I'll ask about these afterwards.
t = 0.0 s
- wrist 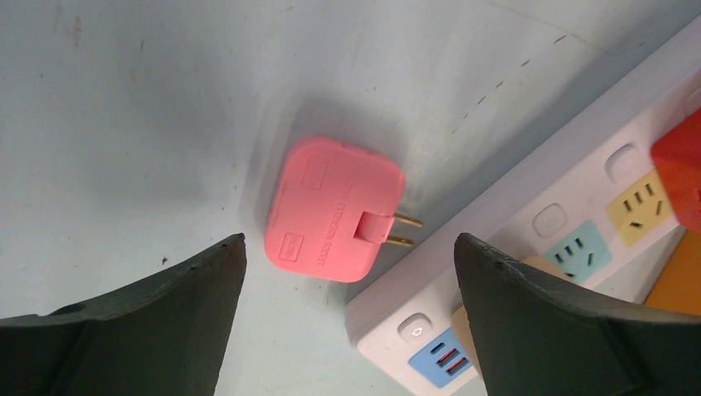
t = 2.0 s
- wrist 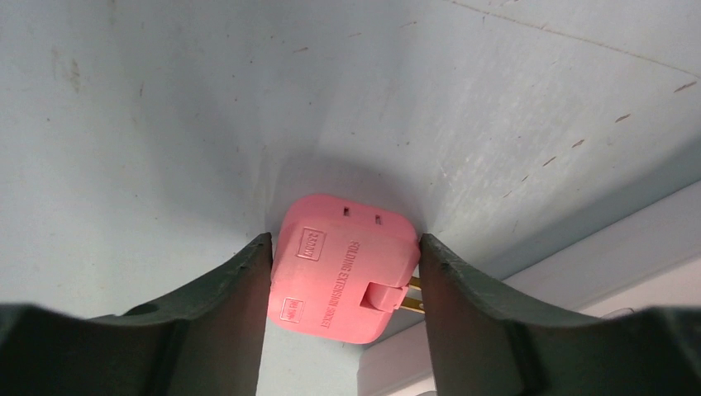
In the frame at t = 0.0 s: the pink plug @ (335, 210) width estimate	0.057 meters
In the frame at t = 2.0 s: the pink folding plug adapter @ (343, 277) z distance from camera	0.138 meters
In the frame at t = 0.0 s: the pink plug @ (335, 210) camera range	0.162 meters
